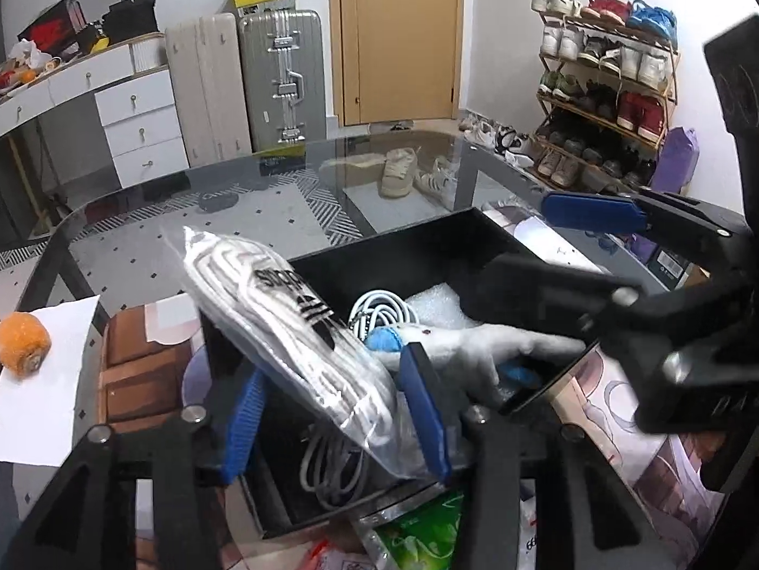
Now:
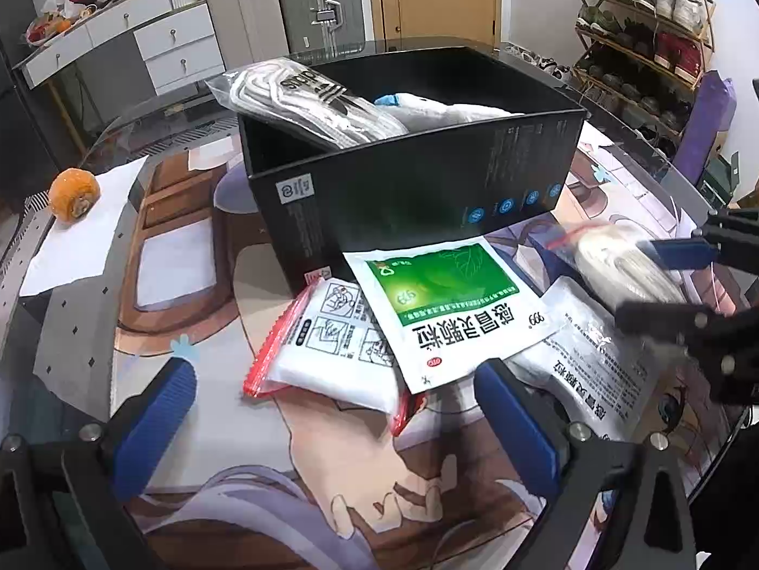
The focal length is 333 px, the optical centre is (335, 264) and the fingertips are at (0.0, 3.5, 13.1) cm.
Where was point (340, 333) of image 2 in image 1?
out of view
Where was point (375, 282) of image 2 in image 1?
[386, 553]
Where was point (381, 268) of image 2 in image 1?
[391, 537]
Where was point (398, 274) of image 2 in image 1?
[408, 540]
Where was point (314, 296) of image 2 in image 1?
[328, 569]
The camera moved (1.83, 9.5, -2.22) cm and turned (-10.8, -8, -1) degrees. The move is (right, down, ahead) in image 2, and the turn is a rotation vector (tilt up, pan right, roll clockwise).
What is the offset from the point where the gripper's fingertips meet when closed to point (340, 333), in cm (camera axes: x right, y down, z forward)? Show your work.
In image 1: out of view, so can't triangulate
Depth by eye ≈ 12.5 cm
Right of the camera = (x - centre x) · depth / focal length = (340 - 335) · 12.5 / 333 = 0.2 cm
Down from the camera = (y - centre y) · depth / focal length = (333 - 264) · 12.5 / 333 = 2.6 cm
From the fingertips = (right, down, depth) - fingertips = (0.2, 2.6, 12.5) - (0.0, 3.5, 13.1) = (0.2, -0.9, -0.6) cm
Would the fingertips close on that exact spot? yes
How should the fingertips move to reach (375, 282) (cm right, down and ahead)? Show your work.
In image 1: (386, 553)
Lens distortion: too large to triangulate
Depth by eye ≈ 13.7 cm
Right of the camera = (x - centre x) · depth / focal length = (375 - 335) · 13.7 / 333 = 1.6 cm
Down from the camera = (y - centre y) · depth / focal length = (282 - 264) · 13.7 / 333 = 0.7 cm
From the fingertips = (right, down, depth) - fingertips = (1.6, 0.7, 13.7) - (0.0, 3.5, 13.1) = (1.6, -2.8, 0.6) cm
Would the fingertips close on that exact spot? no
